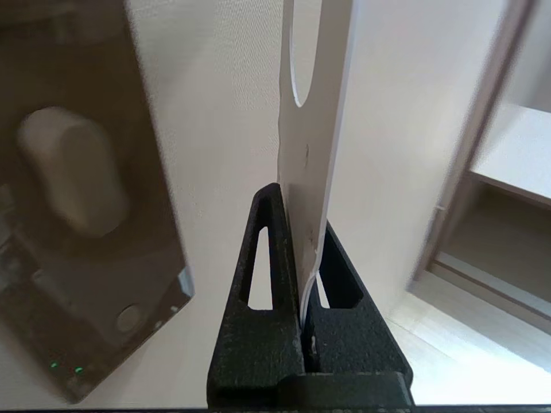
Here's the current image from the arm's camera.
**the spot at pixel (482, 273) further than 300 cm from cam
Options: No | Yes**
No

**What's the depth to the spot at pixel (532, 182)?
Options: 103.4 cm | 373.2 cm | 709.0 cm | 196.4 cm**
103.4 cm

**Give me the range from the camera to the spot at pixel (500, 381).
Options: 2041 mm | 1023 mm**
1023 mm

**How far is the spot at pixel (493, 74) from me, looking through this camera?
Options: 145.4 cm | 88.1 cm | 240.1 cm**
88.1 cm

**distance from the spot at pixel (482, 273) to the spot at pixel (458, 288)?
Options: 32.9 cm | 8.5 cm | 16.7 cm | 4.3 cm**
8.5 cm

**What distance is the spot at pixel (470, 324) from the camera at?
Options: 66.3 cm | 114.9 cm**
114.9 cm

